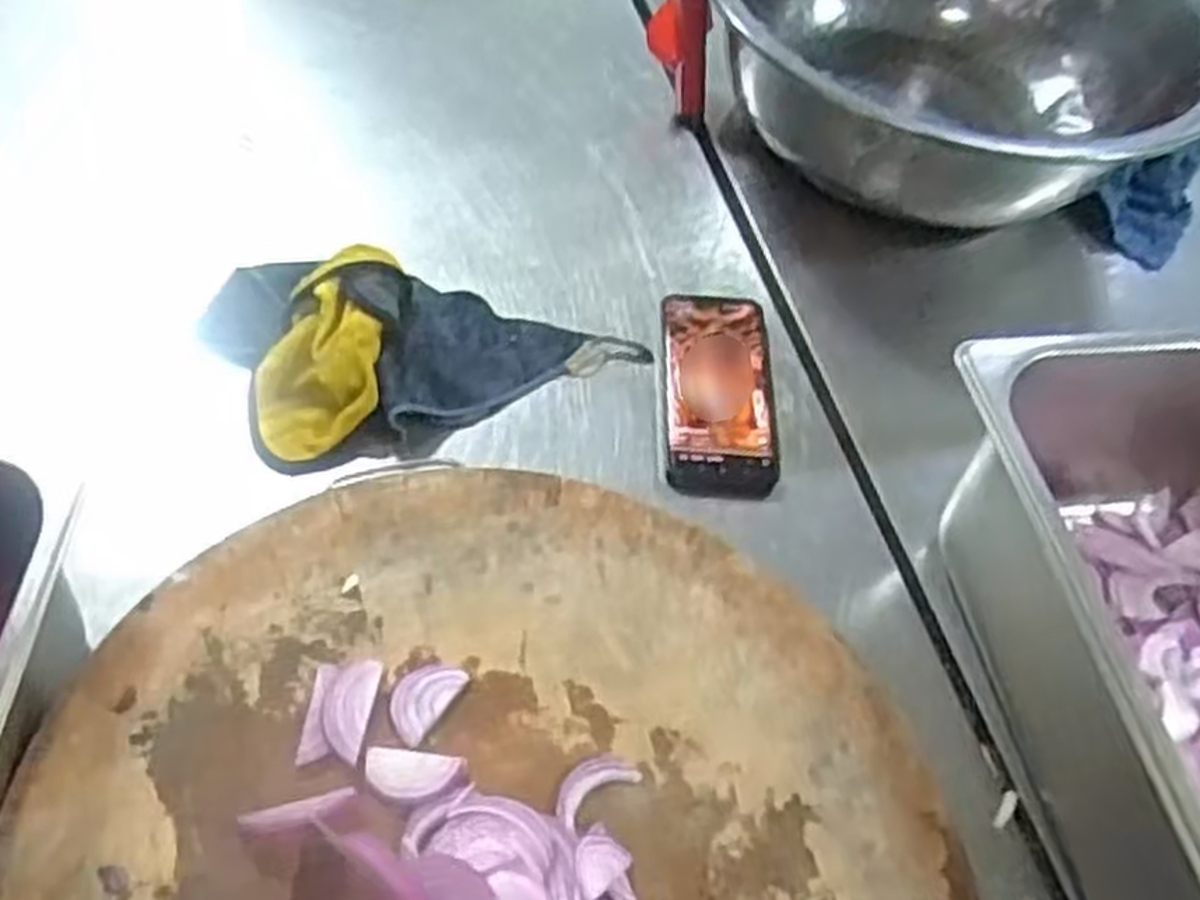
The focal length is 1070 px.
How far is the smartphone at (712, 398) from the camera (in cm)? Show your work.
Edge pixels: (714, 296), (723, 497)
Physical size across the line of sight ≈ 14.4 cm
Size in pixels = √((723 - 714)² + (497 - 296)²) = 201 px
Depth = focal length × physical size / size in pixels = 1070 × 14.4 / 201 = 76.7 cm
